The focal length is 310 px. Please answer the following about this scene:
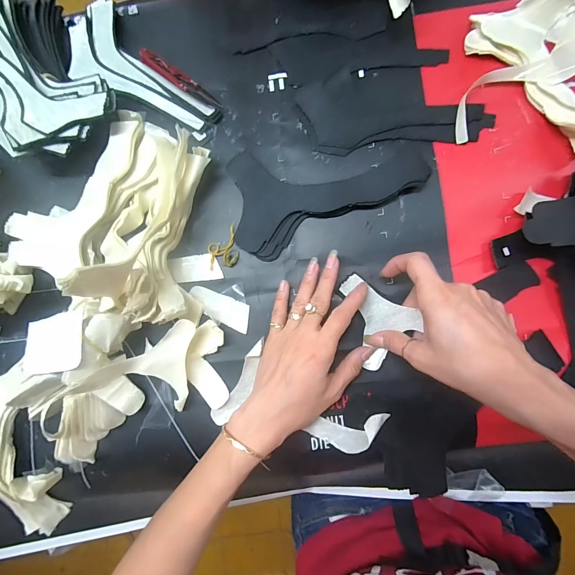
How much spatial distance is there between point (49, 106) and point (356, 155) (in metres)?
0.296

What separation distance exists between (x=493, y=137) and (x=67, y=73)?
0.457 meters

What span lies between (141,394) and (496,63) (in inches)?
19.39

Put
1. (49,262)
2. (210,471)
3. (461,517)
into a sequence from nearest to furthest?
(210,471)
(49,262)
(461,517)

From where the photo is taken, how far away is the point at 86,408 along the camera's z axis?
30.3 centimetres

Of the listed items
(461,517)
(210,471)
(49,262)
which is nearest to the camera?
(210,471)

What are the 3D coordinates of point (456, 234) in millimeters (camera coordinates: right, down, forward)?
(169, -53, 315)

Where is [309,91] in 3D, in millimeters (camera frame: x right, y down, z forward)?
(23, -200, 321)

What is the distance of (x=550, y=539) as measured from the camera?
1.189 ft

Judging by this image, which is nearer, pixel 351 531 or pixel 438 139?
pixel 438 139

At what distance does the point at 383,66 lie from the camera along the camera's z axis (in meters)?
0.331

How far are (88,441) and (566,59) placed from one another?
59.9 centimetres

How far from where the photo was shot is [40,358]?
277mm

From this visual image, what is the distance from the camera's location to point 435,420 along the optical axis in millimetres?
292

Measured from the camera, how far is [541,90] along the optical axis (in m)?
0.311

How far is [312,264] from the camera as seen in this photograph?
0.305m

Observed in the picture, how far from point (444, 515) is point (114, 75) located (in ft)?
1.939

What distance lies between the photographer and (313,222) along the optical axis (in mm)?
326

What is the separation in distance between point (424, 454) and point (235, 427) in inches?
6.97

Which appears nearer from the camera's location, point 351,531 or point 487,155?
point 487,155

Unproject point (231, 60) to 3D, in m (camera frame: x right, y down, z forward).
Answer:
(-0.060, -0.246, 0.340)

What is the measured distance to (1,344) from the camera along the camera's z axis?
1.126 ft

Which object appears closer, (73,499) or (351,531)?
(73,499)
